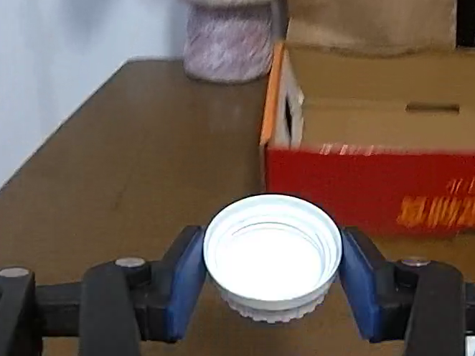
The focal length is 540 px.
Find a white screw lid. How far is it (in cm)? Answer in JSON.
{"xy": [273, 257], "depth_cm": 14.1}
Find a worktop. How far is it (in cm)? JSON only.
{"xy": [106, 146], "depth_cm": 47.8}
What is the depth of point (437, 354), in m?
0.070
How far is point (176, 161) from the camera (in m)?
0.451
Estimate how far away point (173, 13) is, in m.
0.722
